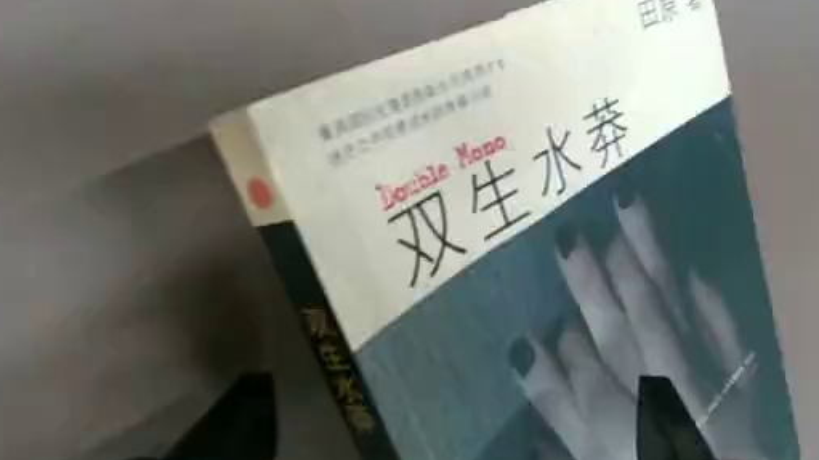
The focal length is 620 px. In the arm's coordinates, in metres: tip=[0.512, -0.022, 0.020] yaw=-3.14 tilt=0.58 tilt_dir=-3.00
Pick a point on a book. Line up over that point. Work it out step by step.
Book: pixel (499, 210)
Where the gripper would land: (460, 385)
Offset right in the image ≈ 0.005 m
Offset up in the image ≈ 0.044 m
Image right, in the arm's axes = (cos(yaw), sin(yaw)) = (cos(-3.14), sin(-3.14)) = (-1.000, -0.002)
Image up, in the arm's axes = (-sin(yaw), cos(yaw)) = (0.002, -1.000)
Move = offset right · image right + offset up · image up = 0.005 · (-1.000, -0.002) + 0.044 · (0.002, -1.000) = (-0.005, -0.044) m
Goal = tip + move = (0.512, -0.022) + (-0.005, -0.044) = (0.507, -0.066) m
Length of the move = √((-0.005)² + (-0.044)²) = 0.044 m
Already lined up (within 0.02 m)? 0.044 ≥ 0.02, so no
